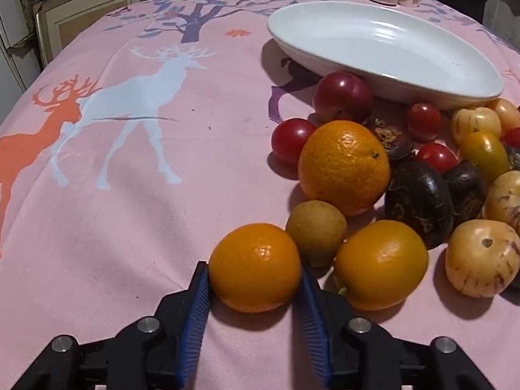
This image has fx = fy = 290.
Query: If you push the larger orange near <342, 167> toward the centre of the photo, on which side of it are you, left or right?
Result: right
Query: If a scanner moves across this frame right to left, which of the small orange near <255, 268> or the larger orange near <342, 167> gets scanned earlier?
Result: the larger orange
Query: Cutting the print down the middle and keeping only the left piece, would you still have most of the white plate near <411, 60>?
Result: no
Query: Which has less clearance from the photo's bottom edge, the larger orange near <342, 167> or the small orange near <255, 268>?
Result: the small orange
